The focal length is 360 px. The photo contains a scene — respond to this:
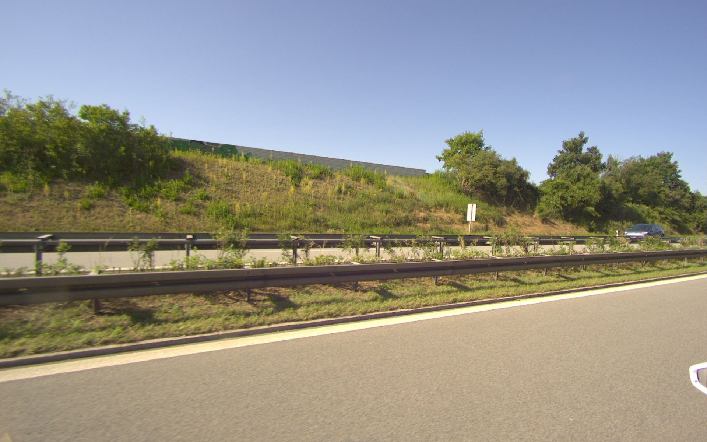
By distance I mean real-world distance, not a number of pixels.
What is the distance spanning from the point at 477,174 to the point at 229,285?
3600cm

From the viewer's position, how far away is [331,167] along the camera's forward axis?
33.7 meters

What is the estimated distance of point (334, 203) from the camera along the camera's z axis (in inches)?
1081

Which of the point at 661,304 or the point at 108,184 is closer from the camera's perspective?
the point at 661,304

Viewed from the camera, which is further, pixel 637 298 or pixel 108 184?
pixel 108 184

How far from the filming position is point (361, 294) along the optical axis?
655 cm

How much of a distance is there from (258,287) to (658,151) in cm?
10088

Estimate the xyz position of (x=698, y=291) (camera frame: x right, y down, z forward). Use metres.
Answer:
(8.38, 1.59, 8.87)

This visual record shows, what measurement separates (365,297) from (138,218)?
17.8 m

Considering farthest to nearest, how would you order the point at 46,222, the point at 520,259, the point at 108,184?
the point at 108,184 > the point at 46,222 > the point at 520,259

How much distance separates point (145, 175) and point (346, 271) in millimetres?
19814

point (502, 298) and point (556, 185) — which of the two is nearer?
point (502, 298)

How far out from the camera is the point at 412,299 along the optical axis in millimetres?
6626

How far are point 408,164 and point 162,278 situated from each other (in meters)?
35.2

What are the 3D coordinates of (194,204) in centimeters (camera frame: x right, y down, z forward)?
(-984, -113, 2204)

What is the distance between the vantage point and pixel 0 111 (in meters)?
20.1

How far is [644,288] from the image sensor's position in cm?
905

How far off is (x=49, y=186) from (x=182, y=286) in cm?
1998

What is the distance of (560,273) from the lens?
9.92 meters

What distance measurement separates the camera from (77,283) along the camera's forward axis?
175 inches

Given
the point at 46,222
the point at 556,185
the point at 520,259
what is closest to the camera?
the point at 520,259

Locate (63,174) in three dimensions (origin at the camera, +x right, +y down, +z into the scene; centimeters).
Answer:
(-1622, -262, 2007)

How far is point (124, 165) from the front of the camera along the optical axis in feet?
72.8
